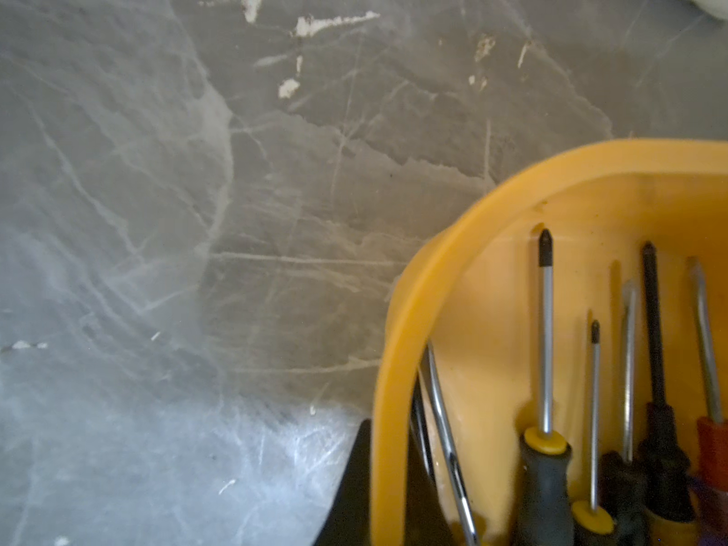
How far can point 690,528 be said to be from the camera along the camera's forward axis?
11.5 centimetres

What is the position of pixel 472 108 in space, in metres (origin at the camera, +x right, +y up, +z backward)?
(0.038, 0.054, -0.105)

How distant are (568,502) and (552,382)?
43 mm

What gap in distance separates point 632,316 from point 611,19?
10.6cm

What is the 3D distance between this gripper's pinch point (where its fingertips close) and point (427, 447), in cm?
2.7

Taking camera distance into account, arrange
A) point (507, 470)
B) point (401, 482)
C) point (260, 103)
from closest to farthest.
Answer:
point (401, 482)
point (260, 103)
point (507, 470)

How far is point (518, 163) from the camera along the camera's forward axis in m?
0.108

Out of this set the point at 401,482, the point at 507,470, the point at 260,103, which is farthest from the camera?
the point at 507,470

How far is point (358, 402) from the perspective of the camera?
0.111 meters

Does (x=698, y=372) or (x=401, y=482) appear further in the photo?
(x=698, y=372)

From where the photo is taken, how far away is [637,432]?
126mm

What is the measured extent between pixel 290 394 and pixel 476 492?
0.268 ft

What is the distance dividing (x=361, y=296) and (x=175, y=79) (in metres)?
0.084

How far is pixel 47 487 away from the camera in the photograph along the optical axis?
0.337 ft

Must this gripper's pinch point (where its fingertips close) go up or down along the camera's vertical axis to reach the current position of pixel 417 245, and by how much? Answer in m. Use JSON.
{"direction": "up", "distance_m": 0.058}

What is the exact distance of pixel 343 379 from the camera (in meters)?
0.110

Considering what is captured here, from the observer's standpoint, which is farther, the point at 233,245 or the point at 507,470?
the point at 507,470

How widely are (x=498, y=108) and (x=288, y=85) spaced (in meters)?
0.072

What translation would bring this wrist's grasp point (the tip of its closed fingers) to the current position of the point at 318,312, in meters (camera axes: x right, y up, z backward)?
(-0.020, 0.036, -0.010)

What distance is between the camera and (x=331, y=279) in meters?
0.105

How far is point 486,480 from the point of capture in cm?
12.0

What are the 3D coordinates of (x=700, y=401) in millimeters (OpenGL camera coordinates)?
(146, -52, -125)

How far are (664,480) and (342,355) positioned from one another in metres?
0.137

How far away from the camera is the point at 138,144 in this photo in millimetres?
94

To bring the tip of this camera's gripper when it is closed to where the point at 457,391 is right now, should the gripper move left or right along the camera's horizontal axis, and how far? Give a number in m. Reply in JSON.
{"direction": "right", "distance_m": 0.031}

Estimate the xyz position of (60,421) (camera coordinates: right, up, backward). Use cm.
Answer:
(-9.4, -4.3, -10.1)
